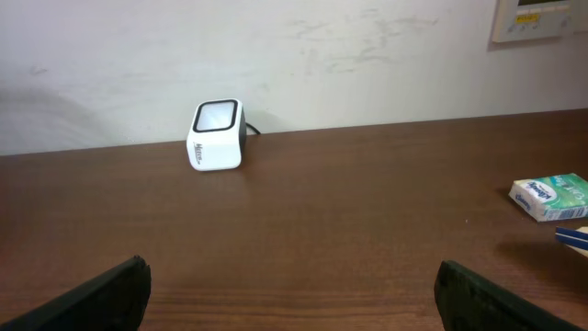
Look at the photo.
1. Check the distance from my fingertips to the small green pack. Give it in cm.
37.0 centimetres
